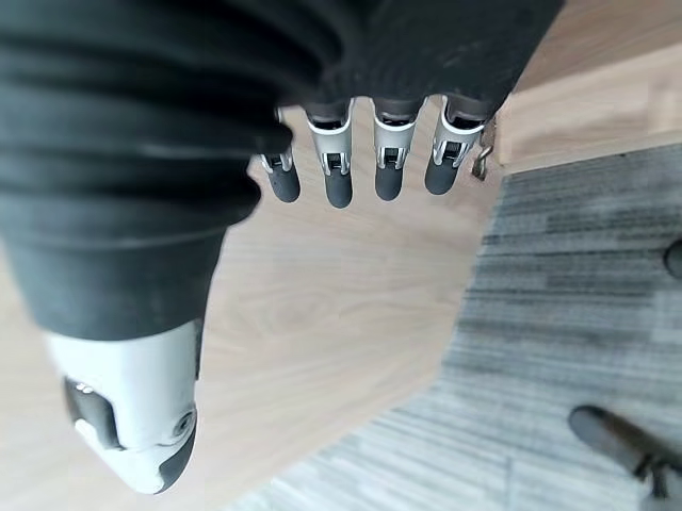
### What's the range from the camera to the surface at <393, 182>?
roughly 17.5cm

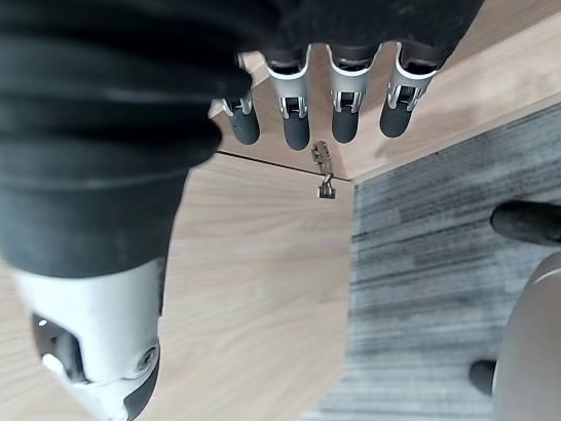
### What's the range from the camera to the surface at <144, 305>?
roughly 7.0cm

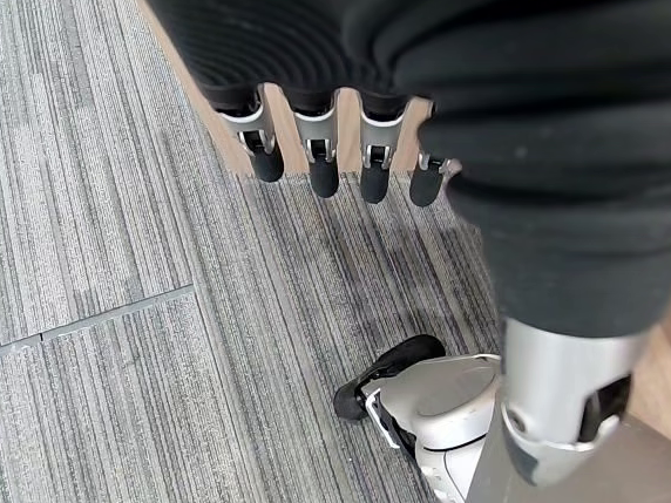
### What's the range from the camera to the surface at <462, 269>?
roughly 59.1cm

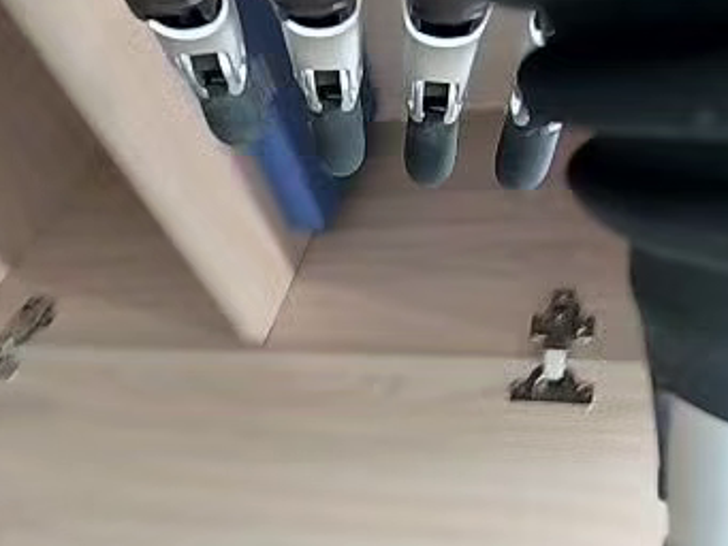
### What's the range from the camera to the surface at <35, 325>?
roughly 67.2cm

